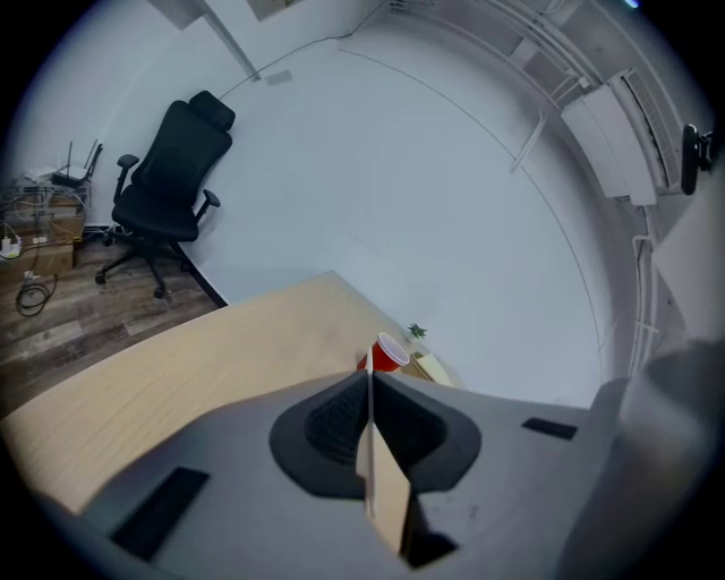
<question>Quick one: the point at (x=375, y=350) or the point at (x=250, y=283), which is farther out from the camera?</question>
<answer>the point at (x=250, y=283)</answer>
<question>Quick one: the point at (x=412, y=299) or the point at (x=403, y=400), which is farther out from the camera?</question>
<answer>the point at (x=412, y=299)</answer>
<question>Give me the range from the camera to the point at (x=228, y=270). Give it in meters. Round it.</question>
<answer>0.95 metres</answer>
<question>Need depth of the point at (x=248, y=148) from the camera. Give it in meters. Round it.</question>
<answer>0.81 metres</answer>
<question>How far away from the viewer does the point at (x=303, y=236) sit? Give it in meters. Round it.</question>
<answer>0.91 metres</answer>
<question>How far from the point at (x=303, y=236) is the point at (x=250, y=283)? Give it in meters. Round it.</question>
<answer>0.46 metres</answer>
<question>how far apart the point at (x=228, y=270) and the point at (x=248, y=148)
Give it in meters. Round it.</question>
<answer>0.83 metres</answer>
